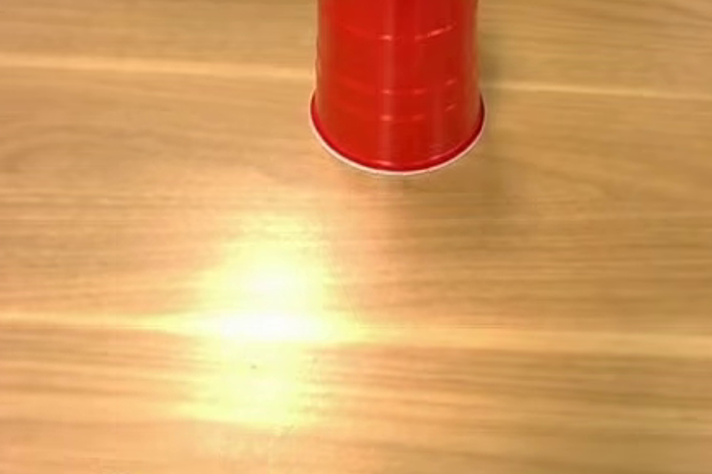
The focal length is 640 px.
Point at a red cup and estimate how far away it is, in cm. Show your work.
Location: (399, 105)
Edge pixels: (319, 40), (476, 40)
Apparent span = 476 - 319 = 157 px
Physical span ≈ 7.2 cm
Distance from the camera = focal length * physical span / apparent span = 640 * 7.2 / 157 = 29.4 cm
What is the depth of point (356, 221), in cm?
31.2
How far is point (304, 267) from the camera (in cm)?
29.7
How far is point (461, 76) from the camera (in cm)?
30.3
